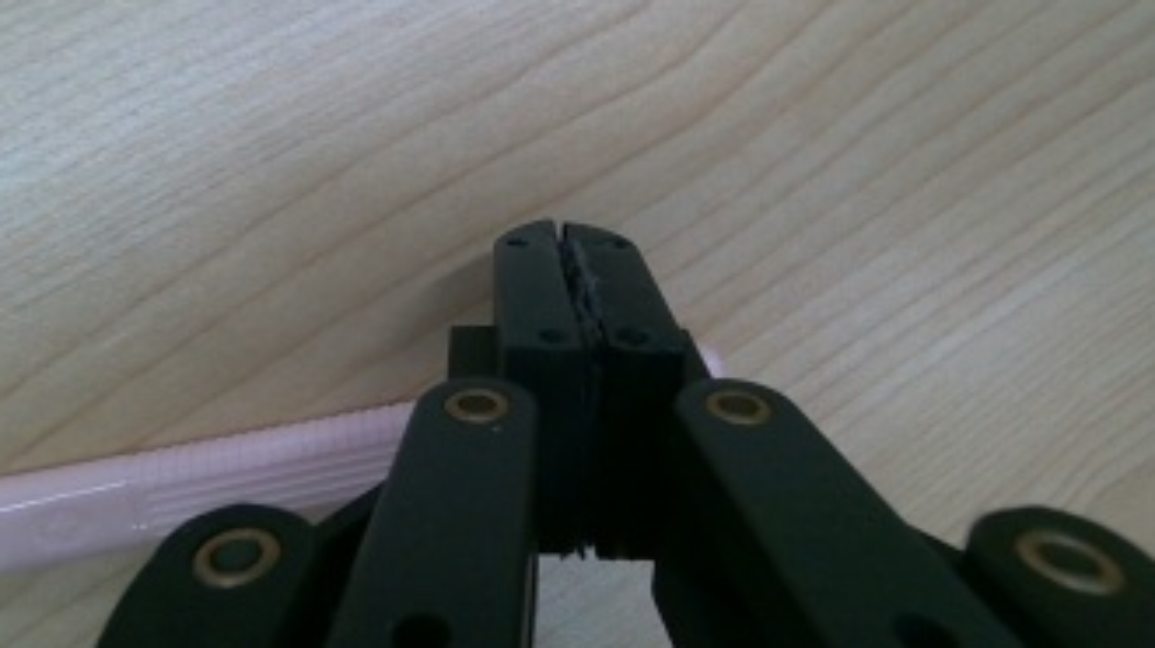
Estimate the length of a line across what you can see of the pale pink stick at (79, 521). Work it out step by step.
Actual span ≈ 1.2 cm
Edges: (70, 468), (86, 554)
Span in the image = sqrt((86 - 70)^2 + (554 - 468)^2) = 87 px
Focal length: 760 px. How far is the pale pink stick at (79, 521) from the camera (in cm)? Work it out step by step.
Distance from the camera = focal length * actual span / span in the image = 760 * 1.2 / 87 = 10.5 cm
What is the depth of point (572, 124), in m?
0.111
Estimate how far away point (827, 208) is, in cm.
12.1
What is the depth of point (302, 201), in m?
0.105
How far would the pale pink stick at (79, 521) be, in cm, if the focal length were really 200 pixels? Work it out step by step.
Distance from the camera = focal length * actual span / span in the image = 200 * 1.2 / 87 = 2.8 cm
